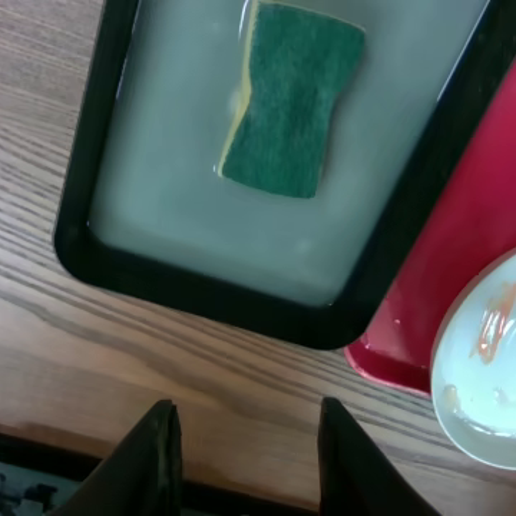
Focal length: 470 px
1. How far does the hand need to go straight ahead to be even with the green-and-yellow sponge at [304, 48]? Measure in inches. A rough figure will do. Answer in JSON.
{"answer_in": 7}
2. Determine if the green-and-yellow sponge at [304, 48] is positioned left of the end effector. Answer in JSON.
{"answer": false}
